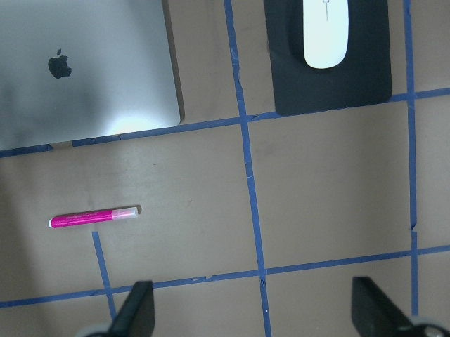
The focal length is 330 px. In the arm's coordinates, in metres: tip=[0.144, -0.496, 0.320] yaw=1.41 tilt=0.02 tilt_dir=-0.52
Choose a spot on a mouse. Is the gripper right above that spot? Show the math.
Mouse: pixel (325, 17)
Spot straight below the gripper: (236, 179)
Offset right in the image ≈ 0.117 m
Offset up in the image ≈ 0.211 m
Image right, in the arm's axes = (cos(yaw), sin(yaw)) = (cos(1.41), sin(1.41)) = (0.160, 0.987)
Image up, in the arm's axes = (-sin(yaw), cos(yaw)) = (-0.987, 0.160)
Move = offset right * image right + offset up * image up = 0.117 * (0.160, 0.987) + 0.211 * (-0.987, 0.160) = (-0.190, 0.149) m
Goal = tip + move = (0.144, -0.496) + (-0.190, 0.149) = (-0.046, -0.347) m
Length of the move = sqrt((-0.190)^2 + 0.149^2) = 0.241 m
Lined up (within 0.02 m)? 0.241 >= 0.02, so no
